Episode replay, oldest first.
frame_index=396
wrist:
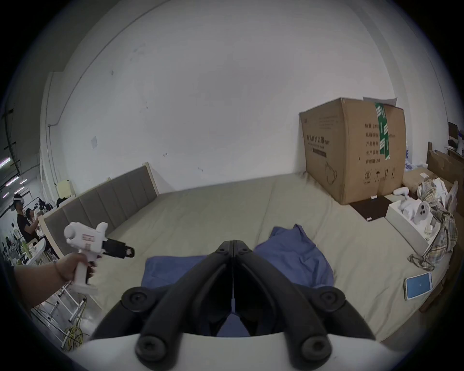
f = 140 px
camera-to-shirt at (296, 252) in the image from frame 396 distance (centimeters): 36.5
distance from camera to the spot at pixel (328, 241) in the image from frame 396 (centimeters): 37.3
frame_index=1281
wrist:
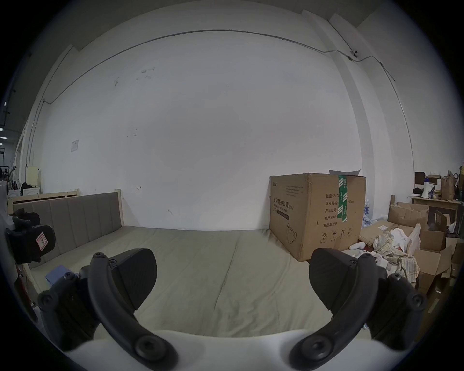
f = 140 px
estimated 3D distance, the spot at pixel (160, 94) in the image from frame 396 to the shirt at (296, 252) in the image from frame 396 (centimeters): 154.7
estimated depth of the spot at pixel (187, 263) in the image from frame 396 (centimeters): 42.9
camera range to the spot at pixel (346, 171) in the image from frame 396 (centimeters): 47.3
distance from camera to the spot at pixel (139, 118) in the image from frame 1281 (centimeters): 112.2
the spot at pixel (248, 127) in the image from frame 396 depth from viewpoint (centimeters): 104.3
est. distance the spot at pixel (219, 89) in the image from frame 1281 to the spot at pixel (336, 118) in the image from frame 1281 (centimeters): 146.7
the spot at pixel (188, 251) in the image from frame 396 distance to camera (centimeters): 49.1
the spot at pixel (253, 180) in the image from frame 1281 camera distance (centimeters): 123.1
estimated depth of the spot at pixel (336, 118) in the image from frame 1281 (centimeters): 128.0
